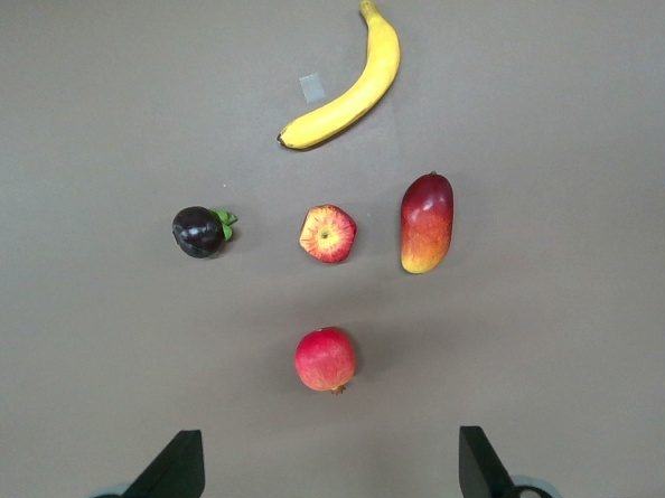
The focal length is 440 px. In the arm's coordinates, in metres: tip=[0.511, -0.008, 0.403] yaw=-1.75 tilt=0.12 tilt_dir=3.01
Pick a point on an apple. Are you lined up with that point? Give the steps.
Apple: at (326, 233)
Where the gripper would land: (351, 255)
Error right in the picture ≈ -0.028 m
Error up in the picture ≈ 0.036 m
Picture right, in the arm's axes = (cos(yaw), sin(yaw)) = (cos(-1.75), sin(-1.75)) = (-0.178, -0.984)
Picture up, in the arm's axes = (-sin(yaw), cos(yaw)) = (0.984, -0.178)
Move = error right × picture right + error up × picture up = -0.028 × (-0.178, -0.984) + 0.036 × (0.984, -0.178) = (0.040, 0.021) m
Target = tip + move = (0.511, -0.008) + (0.040, 0.021) = (0.551, 0.013) m
Length of the move = √(0.040² + 0.021²) = 0.045 m
Lined up (within 0.02 m)? 0.045 ≥ 0.02, so no
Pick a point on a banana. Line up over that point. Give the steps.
Banana: at (353, 92)
Where the gripper would land: (351, 255)
Error right in the picture ≈ 0.006 m
Error up in the picture ≈ 0.196 m
Picture right, in the arm's axes = (cos(yaw), sin(yaw)) = (cos(-1.75), sin(-1.75)) = (-0.178, -0.984)
Picture up, in the arm's axes = (-sin(yaw), cos(yaw)) = (0.984, -0.178)
Move = error right × picture right + error up × picture up = 0.006 × (-0.178, -0.984) + 0.196 × (0.984, -0.178) = (0.192, -0.041) m
Target = tip + move = (0.511, -0.008) + (0.192, -0.041) = (0.703, -0.049) m
Length of the move = √(0.192² + (-0.041)²) = 0.196 m
Lined up before moving (within 0.02 m)? 0.196 ≥ 0.02, so no
